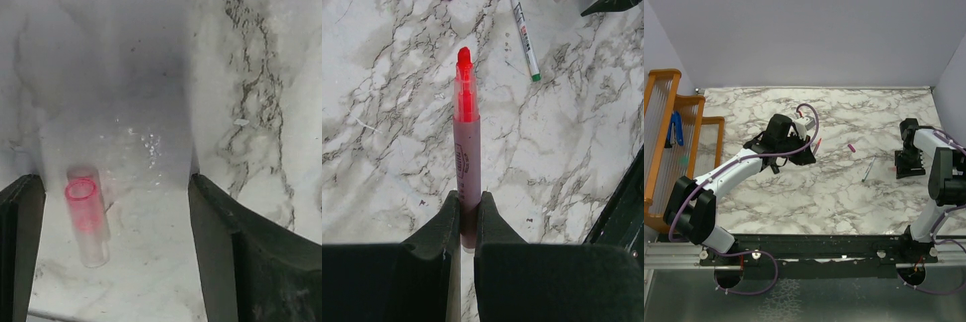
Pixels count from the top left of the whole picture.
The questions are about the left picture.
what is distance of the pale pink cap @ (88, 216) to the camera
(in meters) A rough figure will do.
Around 0.16 meters
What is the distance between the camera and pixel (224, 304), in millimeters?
Around 98 millimeters
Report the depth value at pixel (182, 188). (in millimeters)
Around 155 millimeters
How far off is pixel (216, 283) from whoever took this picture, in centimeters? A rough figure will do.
Around 11 centimeters
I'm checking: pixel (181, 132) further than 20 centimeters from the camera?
No
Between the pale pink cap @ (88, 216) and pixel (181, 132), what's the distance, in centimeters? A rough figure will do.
Around 6 centimeters
